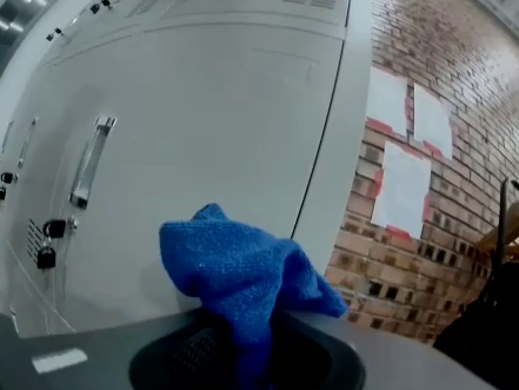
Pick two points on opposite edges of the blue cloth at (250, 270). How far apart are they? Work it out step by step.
Physical span ≈ 4.8 cm
Edges: (211, 312), (281, 239)
Span in the image = √((281 − 211)² + (312 − 239)²) = 101 px
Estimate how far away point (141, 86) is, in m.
0.15
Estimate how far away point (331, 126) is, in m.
0.12
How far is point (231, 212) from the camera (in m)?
0.13
